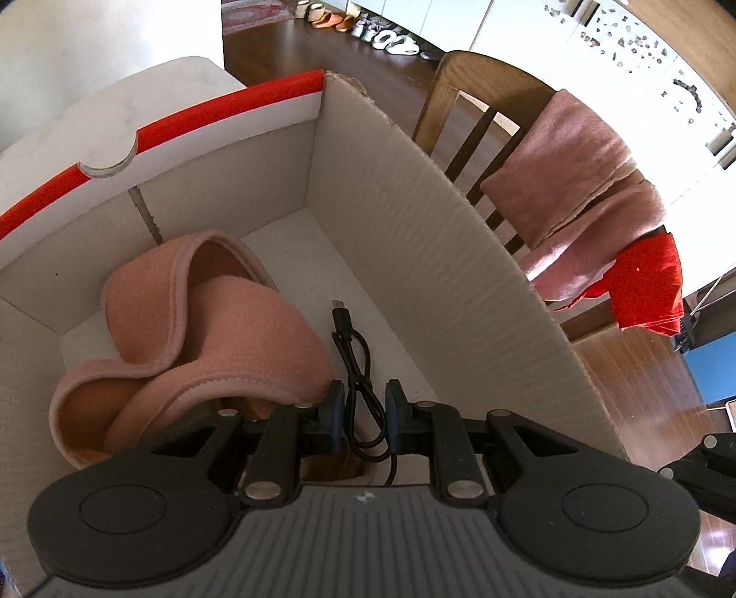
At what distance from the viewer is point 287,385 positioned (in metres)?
0.14

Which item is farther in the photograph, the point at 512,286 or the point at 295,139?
the point at 295,139

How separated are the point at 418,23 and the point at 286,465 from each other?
7.064 feet

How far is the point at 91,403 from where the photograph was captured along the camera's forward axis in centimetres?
11.4

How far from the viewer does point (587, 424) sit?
0.10m

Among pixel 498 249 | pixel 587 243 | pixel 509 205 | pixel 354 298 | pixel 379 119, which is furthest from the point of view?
pixel 509 205

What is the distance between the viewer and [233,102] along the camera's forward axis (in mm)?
125

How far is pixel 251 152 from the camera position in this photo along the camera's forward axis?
15.3 cm

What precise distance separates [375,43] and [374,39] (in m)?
0.02

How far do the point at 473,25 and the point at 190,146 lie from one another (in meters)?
1.82

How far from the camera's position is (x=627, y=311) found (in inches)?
12.69

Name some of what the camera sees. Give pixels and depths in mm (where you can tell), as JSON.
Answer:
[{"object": "cable", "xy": [356, 368]}, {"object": "box", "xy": [414, 239], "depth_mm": 151}, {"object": "pink band", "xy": [221, 331]}]

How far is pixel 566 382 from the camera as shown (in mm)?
104

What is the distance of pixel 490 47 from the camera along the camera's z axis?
125.1 cm

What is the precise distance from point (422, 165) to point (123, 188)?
0.13m

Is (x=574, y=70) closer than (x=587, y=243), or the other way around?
(x=587, y=243)

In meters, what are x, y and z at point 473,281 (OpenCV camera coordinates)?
(0.042, -0.009, 0.128)

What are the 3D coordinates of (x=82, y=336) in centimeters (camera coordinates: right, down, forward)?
(-17.8, 2.0, 16.3)
